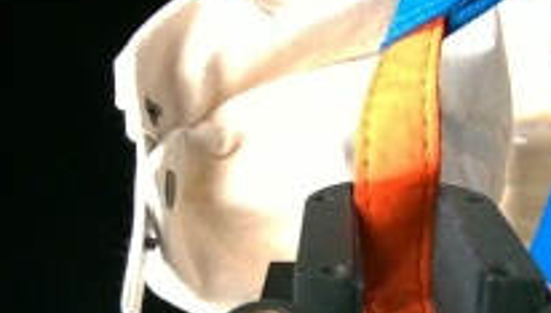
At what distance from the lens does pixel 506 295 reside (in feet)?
0.23

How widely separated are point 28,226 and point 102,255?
0.506ft

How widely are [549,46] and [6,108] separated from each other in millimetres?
1037

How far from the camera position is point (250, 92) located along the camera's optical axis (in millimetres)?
214

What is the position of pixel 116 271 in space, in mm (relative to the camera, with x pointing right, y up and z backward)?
(-328, -243, -1248)

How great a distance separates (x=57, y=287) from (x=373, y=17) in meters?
1.12

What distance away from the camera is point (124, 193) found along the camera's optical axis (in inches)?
49.59

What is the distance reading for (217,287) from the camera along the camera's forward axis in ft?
0.68

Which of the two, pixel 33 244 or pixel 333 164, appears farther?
pixel 33 244

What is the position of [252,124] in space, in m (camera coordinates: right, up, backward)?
(-0.007, 0.011, -0.209)

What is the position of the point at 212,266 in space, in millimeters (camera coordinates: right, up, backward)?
(-22, -39, -209)

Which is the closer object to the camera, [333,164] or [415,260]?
[415,260]

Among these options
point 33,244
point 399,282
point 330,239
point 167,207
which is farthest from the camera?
point 33,244

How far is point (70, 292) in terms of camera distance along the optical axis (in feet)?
3.95

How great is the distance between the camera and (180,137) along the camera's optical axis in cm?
20.3

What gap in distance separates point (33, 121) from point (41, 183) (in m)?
0.12

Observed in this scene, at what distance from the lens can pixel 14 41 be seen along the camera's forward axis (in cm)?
116.0

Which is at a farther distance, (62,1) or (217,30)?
(62,1)

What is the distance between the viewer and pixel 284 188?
0.679 ft

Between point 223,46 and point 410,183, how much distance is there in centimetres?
12.5

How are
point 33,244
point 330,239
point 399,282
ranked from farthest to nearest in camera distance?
point 33,244, point 399,282, point 330,239

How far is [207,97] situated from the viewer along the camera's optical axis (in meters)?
0.21

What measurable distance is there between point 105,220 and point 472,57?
109.9 centimetres
